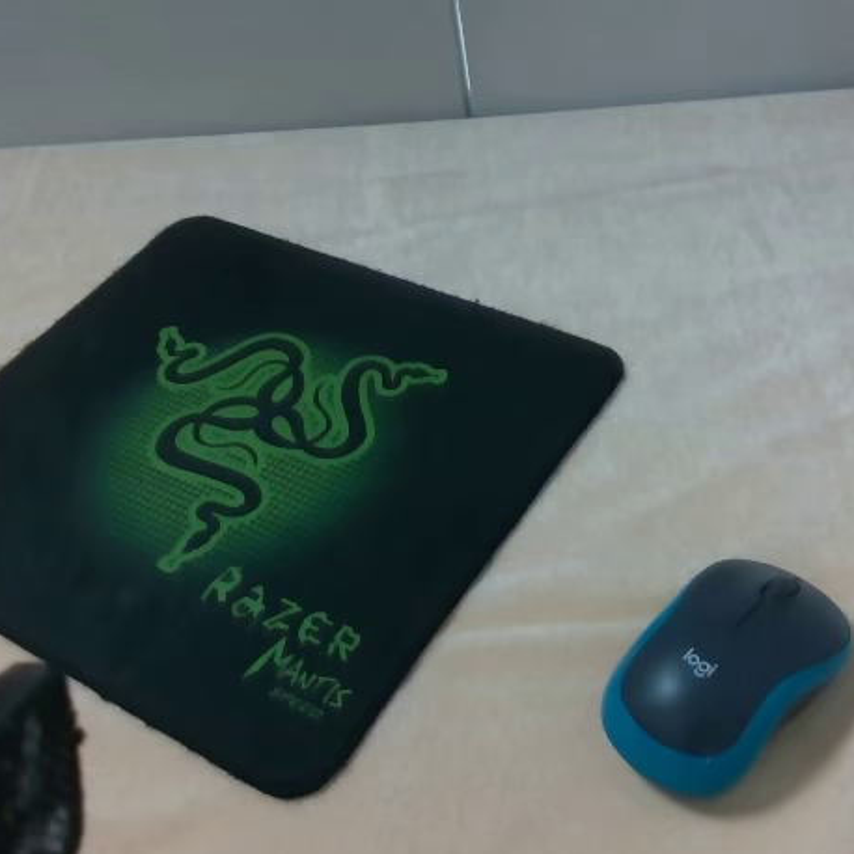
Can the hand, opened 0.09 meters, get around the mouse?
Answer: Yes
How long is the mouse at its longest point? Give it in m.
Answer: Somewhere around 0.09 meters.
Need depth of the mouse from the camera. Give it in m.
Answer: Approximately 0.37 meters.
